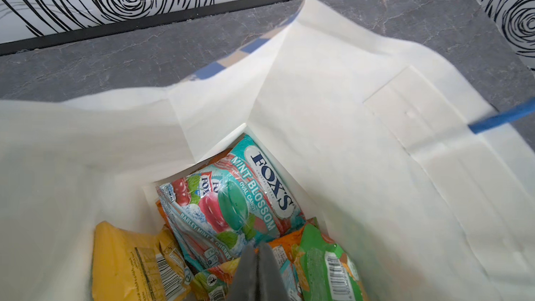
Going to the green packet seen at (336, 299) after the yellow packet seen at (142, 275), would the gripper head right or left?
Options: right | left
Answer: right
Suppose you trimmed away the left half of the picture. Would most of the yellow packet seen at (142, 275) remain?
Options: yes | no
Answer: no
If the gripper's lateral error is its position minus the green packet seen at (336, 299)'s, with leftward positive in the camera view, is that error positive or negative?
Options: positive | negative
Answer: positive
